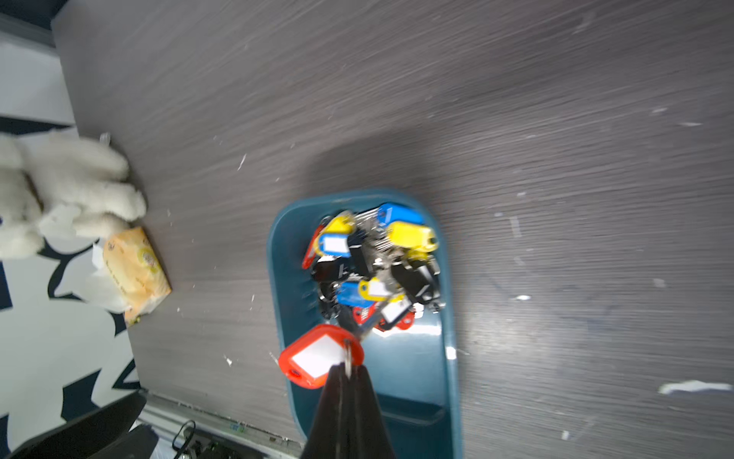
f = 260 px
If I'm looking through this camera, how far away is the box seen at <413, 382> (cm)? Answer: 27.6 cm.
Give the depth of point <591, 370> relative to the camera. In cm, please. Answer: About 20.4 cm from the camera.
For the log: distance between point <591, 370> and the box seen at <413, 382> (cm)? Answer: Just about 15.3 cm.
What distance is point <379, 100> from the camera at (cm)? Answer: Roughly 24.7 cm.
What is the depth value of point <642, 322> (cm)? Answer: That's 18.6 cm.
Point <298, 216>: more than 40 cm from the lens or not? Answer: no
